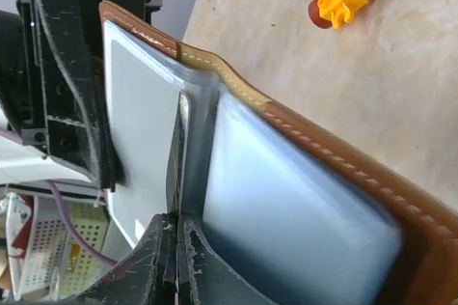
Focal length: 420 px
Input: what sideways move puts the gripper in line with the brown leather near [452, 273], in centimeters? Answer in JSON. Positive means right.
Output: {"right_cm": 4.8}
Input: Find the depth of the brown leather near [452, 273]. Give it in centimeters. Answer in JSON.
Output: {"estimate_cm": 6.9}
